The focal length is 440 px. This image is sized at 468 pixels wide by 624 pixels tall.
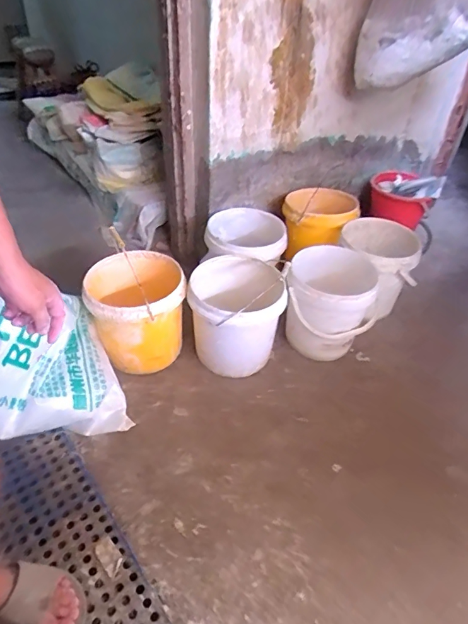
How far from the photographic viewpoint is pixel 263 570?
91.3cm

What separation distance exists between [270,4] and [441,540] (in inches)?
58.62

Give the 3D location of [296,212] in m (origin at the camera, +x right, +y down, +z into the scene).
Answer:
(0.221, -0.353, 1.569)

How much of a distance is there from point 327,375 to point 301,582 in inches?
24.34

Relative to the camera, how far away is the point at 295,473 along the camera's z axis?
1097 mm

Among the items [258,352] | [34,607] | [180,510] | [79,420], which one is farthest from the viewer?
[258,352]

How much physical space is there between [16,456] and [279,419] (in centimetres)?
65.4

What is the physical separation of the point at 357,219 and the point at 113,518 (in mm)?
1229

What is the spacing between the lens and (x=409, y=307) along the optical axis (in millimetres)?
1557

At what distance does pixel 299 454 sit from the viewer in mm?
1135

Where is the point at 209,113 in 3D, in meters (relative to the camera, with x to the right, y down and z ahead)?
(-0.076, -0.607, 1.360)

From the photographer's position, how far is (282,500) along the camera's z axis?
41.04 inches

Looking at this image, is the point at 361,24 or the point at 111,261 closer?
the point at 111,261

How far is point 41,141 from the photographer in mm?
2534

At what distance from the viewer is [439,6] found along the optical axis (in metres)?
1.365

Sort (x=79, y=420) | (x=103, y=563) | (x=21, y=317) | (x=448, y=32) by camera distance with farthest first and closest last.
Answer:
(x=448, y=32) > (x=79, y=420) > (x=103, y=563) > (x=21, y=317)

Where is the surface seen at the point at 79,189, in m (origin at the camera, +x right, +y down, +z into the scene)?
(-0.796, -0.633, 2.294)

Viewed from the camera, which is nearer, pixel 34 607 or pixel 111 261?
pixel 34 607

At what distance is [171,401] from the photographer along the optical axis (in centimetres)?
123.5

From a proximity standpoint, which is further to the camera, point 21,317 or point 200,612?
point 200,612

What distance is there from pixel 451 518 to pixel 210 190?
1187mm

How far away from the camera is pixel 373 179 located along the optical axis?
198.3 centimetres

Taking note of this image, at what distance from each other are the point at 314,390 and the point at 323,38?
1.167 metres
